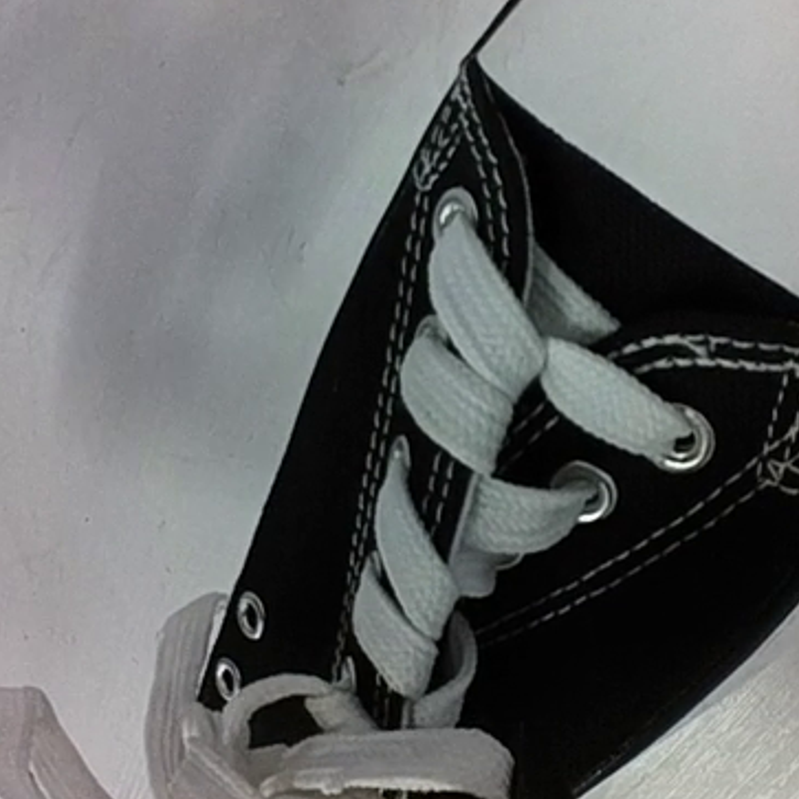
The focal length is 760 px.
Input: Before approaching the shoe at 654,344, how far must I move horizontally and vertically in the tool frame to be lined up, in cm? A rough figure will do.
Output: Right 1 cm, up 5 cm
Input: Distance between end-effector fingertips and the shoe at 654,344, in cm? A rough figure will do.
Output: Approx. 6 cm
